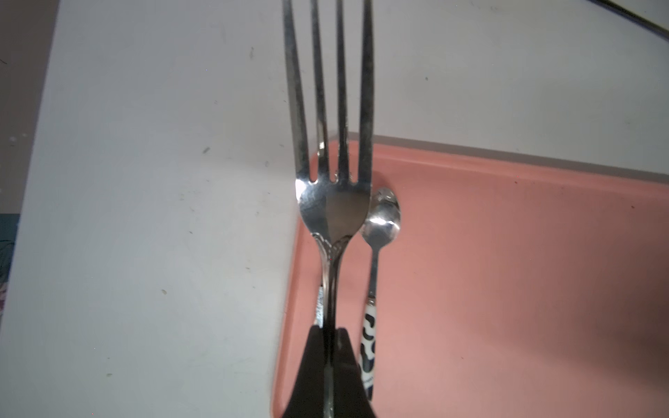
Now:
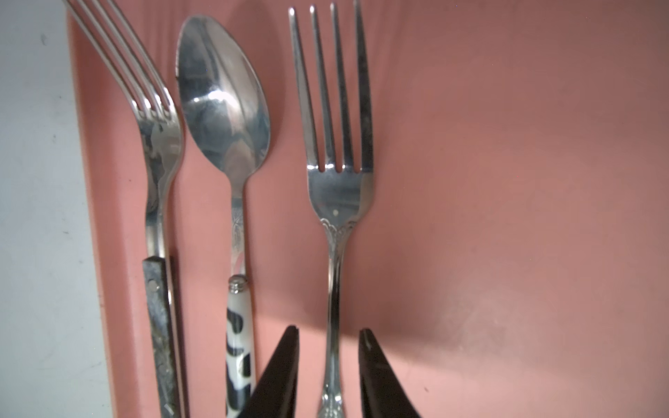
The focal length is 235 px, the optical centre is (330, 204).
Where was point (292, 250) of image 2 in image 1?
[399, 285]
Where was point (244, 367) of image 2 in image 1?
[372, 348]
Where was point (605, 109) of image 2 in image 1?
[524, 239]
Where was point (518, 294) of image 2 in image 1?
[500, 309]
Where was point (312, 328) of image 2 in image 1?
[406, 327]
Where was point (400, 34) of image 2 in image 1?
[454, 200]
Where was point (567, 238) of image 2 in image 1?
[516, 285]
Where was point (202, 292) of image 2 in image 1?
[343, 307]
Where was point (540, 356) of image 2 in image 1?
[510, 337]
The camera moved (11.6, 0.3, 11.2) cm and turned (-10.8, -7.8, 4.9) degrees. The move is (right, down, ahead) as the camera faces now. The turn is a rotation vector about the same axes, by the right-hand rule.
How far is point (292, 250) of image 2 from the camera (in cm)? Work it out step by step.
Same point in image 1: (399, 285)
Lens distortion: small
Without the rotation = (399, 285) rotated by (10.8, 7.8, -4.9) degrees = (436, 233)
Shift in x = 436 - 292 = 144 px
Pixels from centre = 436 - 330 = 106 px
Depth = (focal length × move right - pixels from centre × move ahead) / shift = (235 × 11.6 - 106 × 11.2) / 144 = (2726 - 1187.2) / 144 = 1538.8 / 144 = 10.7 cm
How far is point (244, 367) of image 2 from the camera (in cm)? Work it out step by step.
Same point in image 1: (372, 348)
Lens distortion: small, but non-square pixels can throw off triangulation
Estimated depth ≈ 10.9 cm
